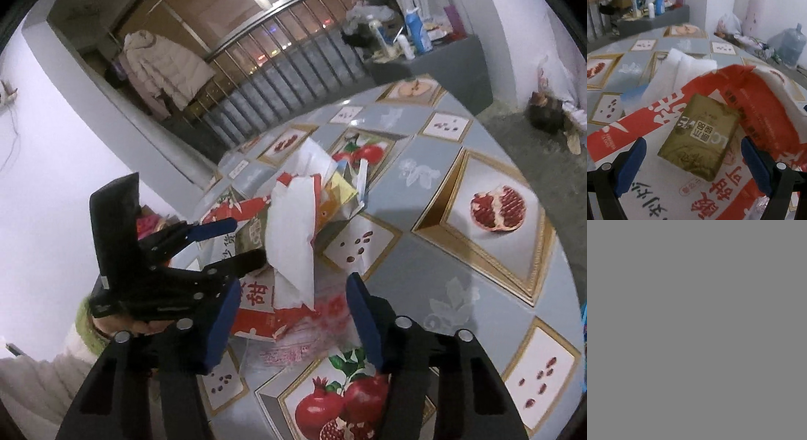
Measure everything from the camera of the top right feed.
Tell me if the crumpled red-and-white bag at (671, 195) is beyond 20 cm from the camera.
No
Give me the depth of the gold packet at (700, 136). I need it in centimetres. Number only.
11.8
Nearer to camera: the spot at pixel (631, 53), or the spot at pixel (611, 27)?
spot at pixel (631, 53)
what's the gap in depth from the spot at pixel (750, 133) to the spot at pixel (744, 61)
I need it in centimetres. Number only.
16.6
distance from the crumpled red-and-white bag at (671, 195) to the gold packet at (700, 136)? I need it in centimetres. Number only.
6.6
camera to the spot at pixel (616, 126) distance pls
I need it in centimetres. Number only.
12.6
